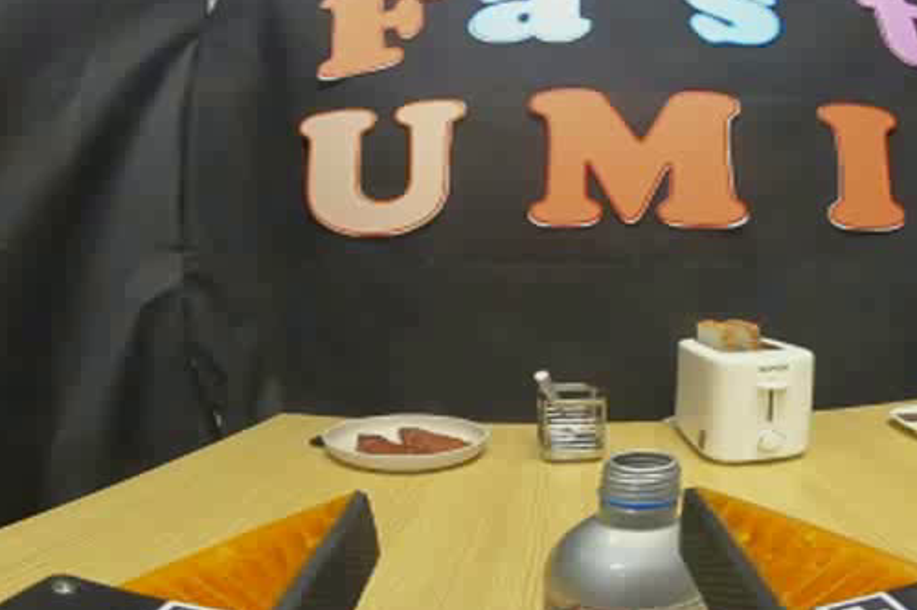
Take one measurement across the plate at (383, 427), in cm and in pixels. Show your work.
Real size ≈ 19.4 cm
Edge pixels: (320, 442), (484, 442)
Size in pixels = 484 - 320 = 164 px
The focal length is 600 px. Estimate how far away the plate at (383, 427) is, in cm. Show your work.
Distance = focal length × real size / size in pixels = 600 × 19.4 / 164 = 71.0 cm
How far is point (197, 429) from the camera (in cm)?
88.9
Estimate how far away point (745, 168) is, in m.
0.79
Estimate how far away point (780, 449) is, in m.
0.56
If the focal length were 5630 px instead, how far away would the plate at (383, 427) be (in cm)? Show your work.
Distance = focal length × real size / size in pixels = 5630 × 19.4 / 164 = 666.0 cm
